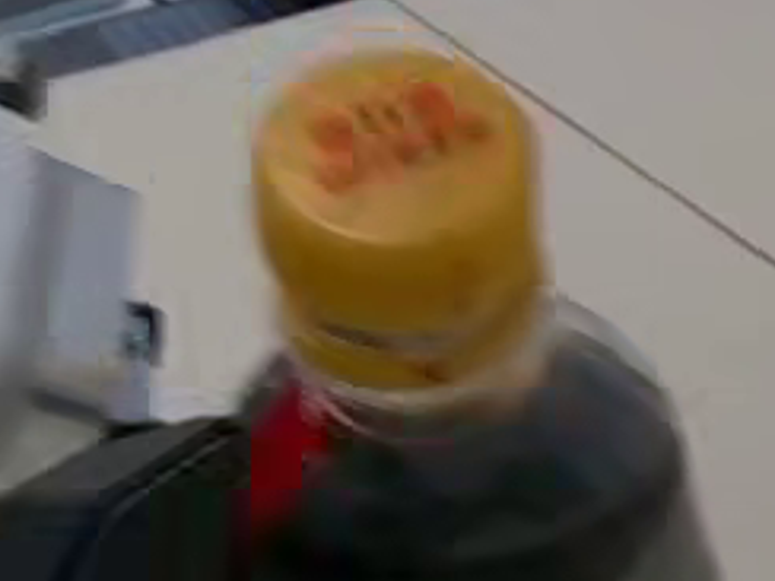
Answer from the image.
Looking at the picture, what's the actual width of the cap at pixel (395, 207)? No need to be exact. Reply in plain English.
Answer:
I'd say 27 mm.
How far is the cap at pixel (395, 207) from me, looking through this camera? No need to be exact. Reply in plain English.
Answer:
Estimated at 117 mm.
